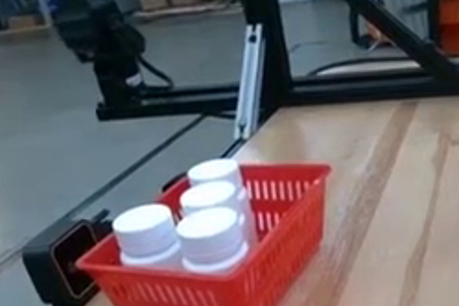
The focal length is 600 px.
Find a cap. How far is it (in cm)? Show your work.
Position in the image: (142, 225)
Edge pixels: (117, 237), (174, 223)
Span in the image = √((174 - 117)² + (237 - 223)²) = 59 px
Real span ≈ 3.4 cm
Distance = focal length × real span / span in the image = 600 × 3.4 / 59 = 34.6 cm
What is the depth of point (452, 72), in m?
0.72
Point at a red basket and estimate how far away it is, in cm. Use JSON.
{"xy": [176, 303], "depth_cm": 34.9}
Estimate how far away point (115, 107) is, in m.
0.85
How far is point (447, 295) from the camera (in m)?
0.37
